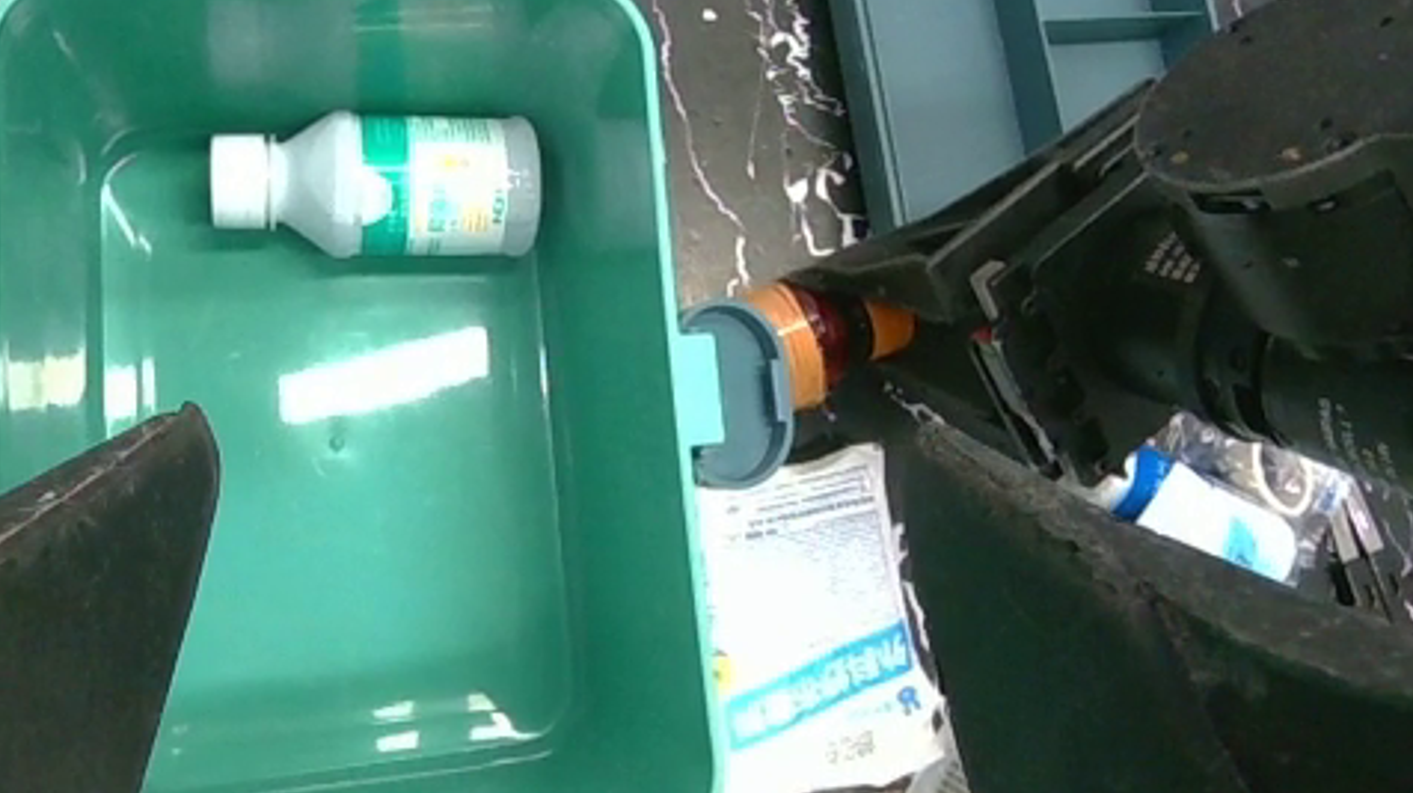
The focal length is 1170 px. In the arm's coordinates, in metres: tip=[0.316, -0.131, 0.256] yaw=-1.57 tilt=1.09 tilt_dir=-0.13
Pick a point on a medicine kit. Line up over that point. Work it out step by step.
Medicine kit: pixel (411, 553)
Going straight down, the gripper lands at: (384, 495)
Error right in the picture ~ 0.009 m
Error up in the picture ~ -0.018 m
Picture right, in the arm's axes = (cos(yaw), sin(yaw)) = (cos(-1.57), sin(-1.57)) = (0.001, -1.000)
Picture up, in the arm's axes = (-sin(yaw), cos(yaw)) = (1.000, 0.001)
Move = error right * picture right + error up * picture up = 0.009 * (0.001, -1.000) + (-0.018) * (1.000, 0.001) = (-0.018, -0.009) m
Goal = tip + move = (0.316, -0.131) + (-0.018, -0.009) = (0.298, -0.140) m
Distance to move = sqrt((-0.018)**2 + (-0.009)**2) = 0.02012 m
Already lined up (within 0.02 m)? 0.02012 >= 0.02, so no
